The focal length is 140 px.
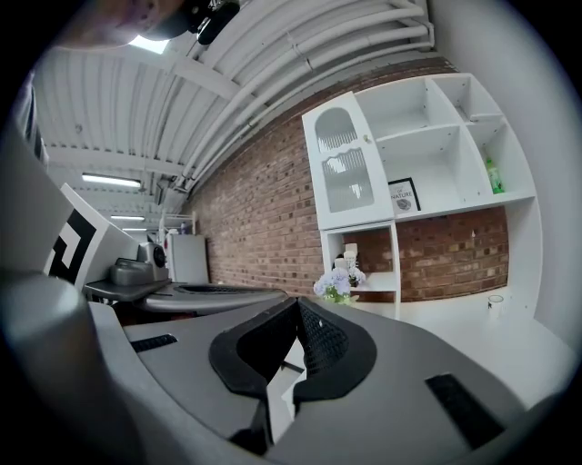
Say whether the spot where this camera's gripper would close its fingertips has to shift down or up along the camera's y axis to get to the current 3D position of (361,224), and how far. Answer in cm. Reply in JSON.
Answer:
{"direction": "up", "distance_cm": 7.2}

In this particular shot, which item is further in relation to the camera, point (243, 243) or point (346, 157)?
point (243, 243)

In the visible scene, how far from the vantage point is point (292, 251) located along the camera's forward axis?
3.411 feet

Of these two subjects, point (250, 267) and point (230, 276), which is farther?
point (230, 276)

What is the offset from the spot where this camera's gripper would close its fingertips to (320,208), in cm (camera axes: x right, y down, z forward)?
(11.1, -14.3, 46.1)

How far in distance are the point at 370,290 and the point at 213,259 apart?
2093mm

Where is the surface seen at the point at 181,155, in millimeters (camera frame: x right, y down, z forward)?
(-2024, -1316, 1839)

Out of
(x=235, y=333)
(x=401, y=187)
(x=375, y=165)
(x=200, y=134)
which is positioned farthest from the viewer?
(x=200, y=134)

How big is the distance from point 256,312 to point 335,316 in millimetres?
52

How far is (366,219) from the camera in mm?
463

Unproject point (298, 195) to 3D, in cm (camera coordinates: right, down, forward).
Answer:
(2.2, -25.9, 102.1)

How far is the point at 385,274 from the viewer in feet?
1.875

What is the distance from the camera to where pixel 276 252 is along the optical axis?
44.48 inches

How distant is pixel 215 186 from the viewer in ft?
6.217

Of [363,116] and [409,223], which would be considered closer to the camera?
[363,116]

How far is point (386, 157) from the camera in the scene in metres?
0.548

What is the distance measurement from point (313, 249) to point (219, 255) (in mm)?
1442

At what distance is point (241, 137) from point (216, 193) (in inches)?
34.84

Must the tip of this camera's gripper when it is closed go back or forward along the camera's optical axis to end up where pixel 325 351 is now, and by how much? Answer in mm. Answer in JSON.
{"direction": "back", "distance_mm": 36}

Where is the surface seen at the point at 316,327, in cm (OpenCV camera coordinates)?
(1.4, 6.8, 8.4)

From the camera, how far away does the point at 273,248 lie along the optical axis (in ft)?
3.796

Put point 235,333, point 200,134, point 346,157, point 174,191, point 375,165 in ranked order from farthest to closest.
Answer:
point 174,191 → point 200,134 → point 346,157 → point 375,165 → point 235,333

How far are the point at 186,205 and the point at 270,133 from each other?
10.193 feet

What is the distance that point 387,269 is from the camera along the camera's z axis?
2.151ft

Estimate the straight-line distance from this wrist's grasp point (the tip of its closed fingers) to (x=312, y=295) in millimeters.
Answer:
927

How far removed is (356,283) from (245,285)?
1.263 meters

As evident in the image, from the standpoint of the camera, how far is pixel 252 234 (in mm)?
1323
